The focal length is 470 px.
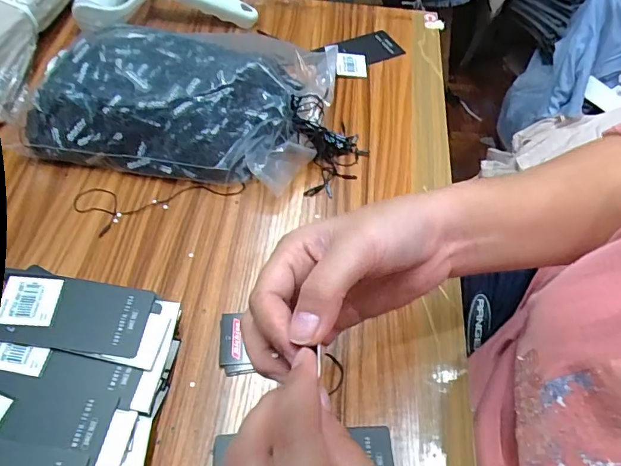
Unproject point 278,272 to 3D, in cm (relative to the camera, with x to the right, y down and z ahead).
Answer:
(-1.6, 1.9, 22.9)

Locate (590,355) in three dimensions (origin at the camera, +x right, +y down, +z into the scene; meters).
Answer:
(0.127, 0.055, 0.214)

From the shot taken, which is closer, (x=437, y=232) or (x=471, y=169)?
(x=437, y=232)

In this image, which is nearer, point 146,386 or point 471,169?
point 146,386

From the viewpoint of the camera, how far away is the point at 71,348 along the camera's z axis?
29.1cm

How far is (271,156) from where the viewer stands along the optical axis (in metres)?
0.398

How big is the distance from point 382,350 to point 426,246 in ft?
0.417

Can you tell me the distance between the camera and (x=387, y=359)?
0.335 meters

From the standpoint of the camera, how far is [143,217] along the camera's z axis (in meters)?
0.394

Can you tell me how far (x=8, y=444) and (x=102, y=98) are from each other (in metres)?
0.268

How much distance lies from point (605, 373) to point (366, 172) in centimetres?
26.6

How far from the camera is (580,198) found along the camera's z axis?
29.3 cm

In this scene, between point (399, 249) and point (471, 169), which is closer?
point (399, 249)

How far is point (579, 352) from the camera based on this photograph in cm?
21.9

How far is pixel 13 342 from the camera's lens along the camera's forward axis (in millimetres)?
286

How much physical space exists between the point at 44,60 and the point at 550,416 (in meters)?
0.532

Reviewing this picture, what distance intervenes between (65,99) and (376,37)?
0.341 m

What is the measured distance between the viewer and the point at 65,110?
0.398 m

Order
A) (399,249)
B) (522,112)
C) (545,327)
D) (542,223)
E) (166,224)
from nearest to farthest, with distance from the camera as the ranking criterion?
(399,249) < (545,327) < (542,223) < (166,224) < (522,112)

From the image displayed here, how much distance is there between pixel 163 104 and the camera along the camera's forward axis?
40.9 centimetres

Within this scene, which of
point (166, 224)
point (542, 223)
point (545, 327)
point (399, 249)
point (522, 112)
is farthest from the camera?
point (522, 112)

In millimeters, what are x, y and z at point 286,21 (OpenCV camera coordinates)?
(-30, -265, 590)

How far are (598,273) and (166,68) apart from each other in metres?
0.373
